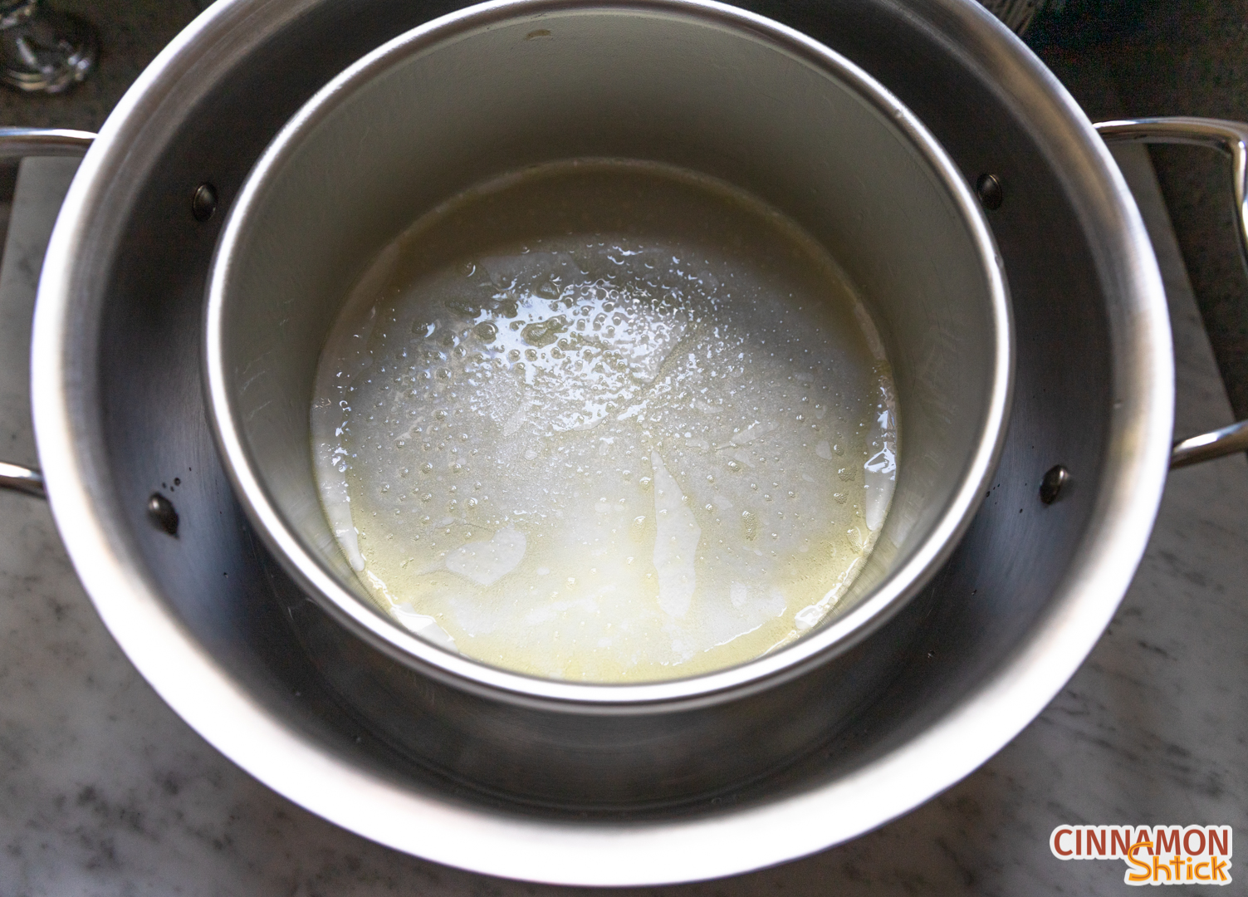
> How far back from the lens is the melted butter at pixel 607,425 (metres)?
0.357 metres
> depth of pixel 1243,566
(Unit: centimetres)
37.1 centimetres
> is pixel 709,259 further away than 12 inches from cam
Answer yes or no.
yes
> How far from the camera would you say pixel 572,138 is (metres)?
0.386 metres
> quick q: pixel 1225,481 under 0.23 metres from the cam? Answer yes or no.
no
